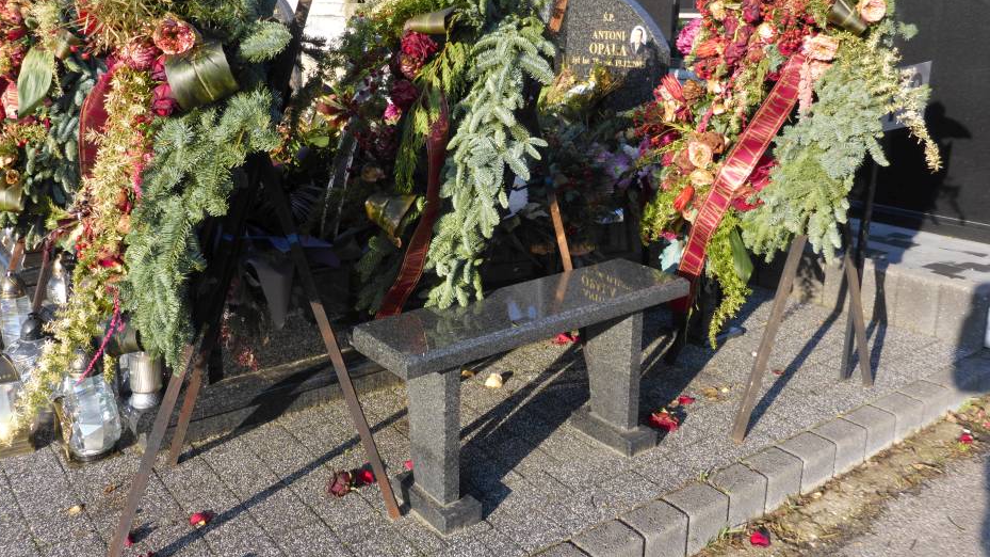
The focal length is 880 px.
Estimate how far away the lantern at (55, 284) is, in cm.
378.0
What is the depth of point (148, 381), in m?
2.538
